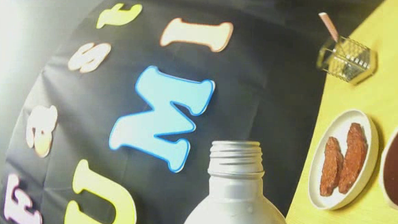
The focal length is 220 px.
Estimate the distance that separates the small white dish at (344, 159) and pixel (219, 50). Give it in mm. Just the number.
616
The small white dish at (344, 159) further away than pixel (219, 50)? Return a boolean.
False
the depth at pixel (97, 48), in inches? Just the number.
35.9
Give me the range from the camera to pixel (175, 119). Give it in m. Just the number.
0.689
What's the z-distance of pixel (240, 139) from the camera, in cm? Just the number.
63.3
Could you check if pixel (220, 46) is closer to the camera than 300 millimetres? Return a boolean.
False
